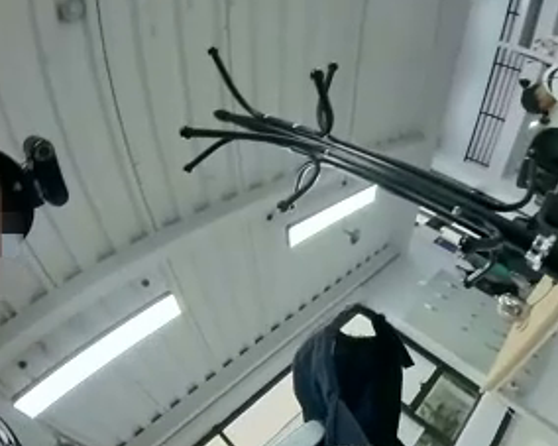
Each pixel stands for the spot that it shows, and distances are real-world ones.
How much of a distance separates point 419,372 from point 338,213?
2539 millimetres

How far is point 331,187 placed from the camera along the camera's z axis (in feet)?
10.63

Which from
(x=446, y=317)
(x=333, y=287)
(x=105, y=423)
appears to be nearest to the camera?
(x=105, y=423)

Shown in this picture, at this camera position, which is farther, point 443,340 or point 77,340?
point 443,340

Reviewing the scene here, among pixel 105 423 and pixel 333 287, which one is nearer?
pixel 105 423

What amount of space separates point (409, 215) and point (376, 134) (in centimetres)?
177.5

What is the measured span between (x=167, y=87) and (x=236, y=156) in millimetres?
715

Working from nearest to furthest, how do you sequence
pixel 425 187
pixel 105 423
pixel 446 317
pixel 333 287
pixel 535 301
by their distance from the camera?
pixel 425 187, pixel 535 301, pixel 105 423, pixel 446 317, pixel 333 287

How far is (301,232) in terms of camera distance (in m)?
2.65

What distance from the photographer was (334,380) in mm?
247

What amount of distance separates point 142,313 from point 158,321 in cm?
14.7

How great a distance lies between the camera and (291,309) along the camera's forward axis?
384.3 centimetres

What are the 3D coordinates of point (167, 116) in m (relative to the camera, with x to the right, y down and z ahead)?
(-0.698, -0.674, 1.938)

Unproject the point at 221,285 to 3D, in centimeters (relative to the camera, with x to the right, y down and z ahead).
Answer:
(-55.5, 57.1, 281.6)

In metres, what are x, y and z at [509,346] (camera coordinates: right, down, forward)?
(1.360, 0.676, 1.308)

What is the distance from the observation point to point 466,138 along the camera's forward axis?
21.072 ft

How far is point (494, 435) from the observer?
2.20 meters

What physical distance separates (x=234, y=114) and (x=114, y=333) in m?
1.69

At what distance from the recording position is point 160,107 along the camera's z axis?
1.88 metres

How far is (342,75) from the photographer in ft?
8.76

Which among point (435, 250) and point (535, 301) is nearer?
point (535, 301)

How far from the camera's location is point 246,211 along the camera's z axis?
244.8cm

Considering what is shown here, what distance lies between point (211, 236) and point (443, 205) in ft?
6.76
